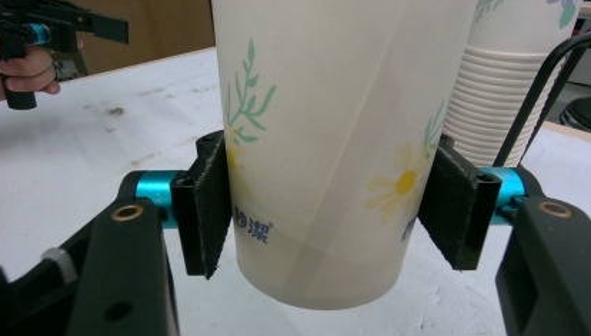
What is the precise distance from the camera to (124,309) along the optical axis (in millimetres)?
43

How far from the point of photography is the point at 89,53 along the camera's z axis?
63.73 inches

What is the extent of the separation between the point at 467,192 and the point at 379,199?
21 millimetres

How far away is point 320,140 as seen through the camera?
0.195 ft

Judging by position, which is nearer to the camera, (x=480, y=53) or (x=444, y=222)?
(x=444, y=222)

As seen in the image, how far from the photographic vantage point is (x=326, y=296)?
7.4cm

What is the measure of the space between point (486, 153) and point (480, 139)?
0.013 m

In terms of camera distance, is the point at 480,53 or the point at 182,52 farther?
the point at 182,52

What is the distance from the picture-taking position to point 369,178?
0.205 feet

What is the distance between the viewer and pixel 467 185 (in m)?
0.068

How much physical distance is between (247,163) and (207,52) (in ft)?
2.103

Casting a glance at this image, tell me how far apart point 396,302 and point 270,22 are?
0.584 feet

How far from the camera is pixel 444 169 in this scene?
76mm

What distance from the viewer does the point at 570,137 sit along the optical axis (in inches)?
12.91

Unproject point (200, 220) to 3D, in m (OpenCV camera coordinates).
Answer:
(-0.021, 0.012, 0.069)

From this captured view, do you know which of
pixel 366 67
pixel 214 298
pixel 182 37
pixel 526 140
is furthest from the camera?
pixel 182 37

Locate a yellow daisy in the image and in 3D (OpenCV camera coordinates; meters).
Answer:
(404, 182), at (0.024, 0.003, 0.067)

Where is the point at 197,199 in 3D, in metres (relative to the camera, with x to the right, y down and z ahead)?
(-0.021, 0.007, 0.067)
